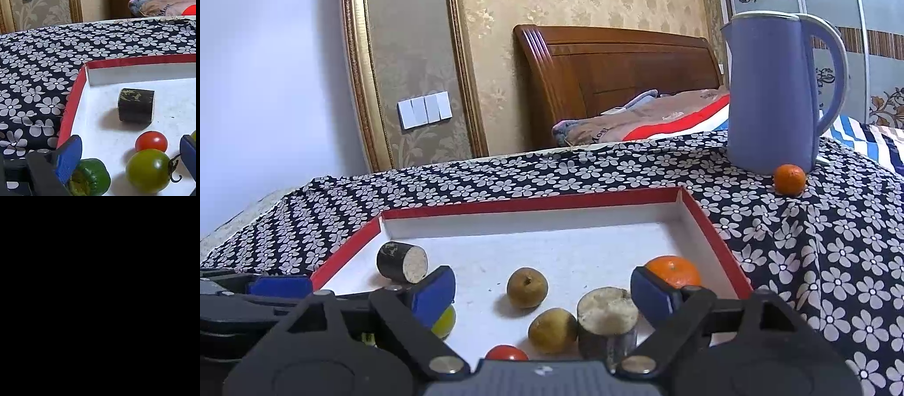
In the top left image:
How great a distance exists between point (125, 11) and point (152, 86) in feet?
3.10

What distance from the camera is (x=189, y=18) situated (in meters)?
0.49

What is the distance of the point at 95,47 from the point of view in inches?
16.71

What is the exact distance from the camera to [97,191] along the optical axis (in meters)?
0.15

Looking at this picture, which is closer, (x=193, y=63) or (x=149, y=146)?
(x=149, y=146)

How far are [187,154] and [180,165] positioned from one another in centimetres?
7.0

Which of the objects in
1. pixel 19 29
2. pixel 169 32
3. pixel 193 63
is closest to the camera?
pixel 193 63

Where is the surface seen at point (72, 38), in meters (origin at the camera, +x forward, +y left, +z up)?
(0.464, 0.055, 0.123)

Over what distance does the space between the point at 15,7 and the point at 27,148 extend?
2.521ft

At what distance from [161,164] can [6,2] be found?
845mm

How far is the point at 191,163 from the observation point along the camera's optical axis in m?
0.11

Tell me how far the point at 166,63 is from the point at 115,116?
0.326 feet

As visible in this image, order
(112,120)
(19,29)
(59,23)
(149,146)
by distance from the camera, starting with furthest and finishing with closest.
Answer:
(59,23), (19,29), (112,120), (149,146)

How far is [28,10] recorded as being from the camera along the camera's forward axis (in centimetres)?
86.4

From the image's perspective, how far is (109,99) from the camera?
27.1cm

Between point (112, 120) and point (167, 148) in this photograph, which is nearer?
point (167, 148)

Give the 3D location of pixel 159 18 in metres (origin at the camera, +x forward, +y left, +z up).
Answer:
(0.544, -0.156, 0.204)

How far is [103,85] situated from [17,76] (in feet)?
0.53

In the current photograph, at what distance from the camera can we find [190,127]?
21.5cm

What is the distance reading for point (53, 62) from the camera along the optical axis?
387 mm

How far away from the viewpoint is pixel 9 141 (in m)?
0.23

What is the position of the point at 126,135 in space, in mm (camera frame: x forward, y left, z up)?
(220, -28, -37)

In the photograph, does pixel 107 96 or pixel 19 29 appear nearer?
pixel 107 96
